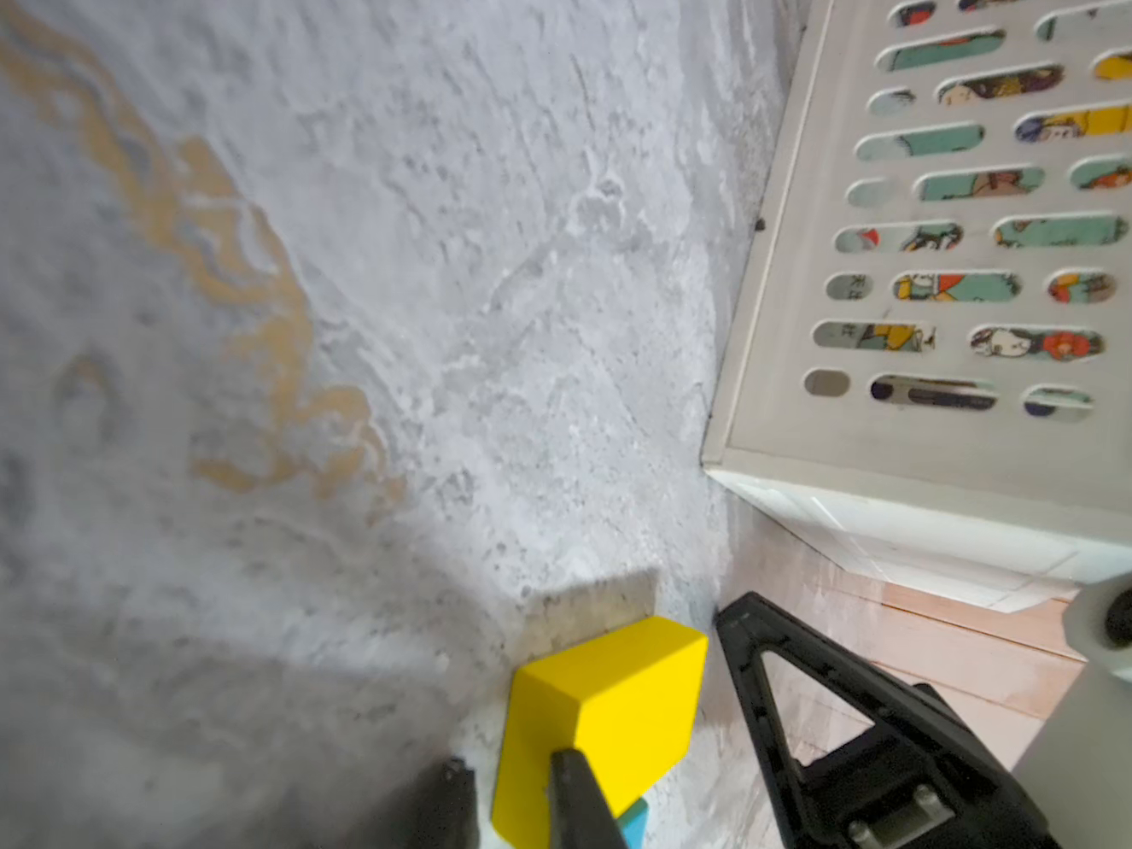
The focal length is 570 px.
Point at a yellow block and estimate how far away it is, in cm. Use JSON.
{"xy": [604, 700], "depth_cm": 10.2}
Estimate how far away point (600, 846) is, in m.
0.07
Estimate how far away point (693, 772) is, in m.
0.20
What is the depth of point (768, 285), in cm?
15.9
